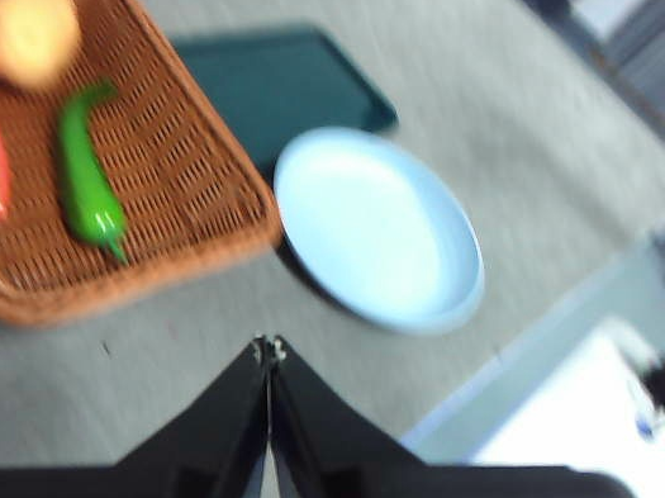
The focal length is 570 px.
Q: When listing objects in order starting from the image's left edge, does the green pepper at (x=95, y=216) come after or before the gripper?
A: before
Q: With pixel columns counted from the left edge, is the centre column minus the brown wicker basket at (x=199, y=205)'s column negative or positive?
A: positive
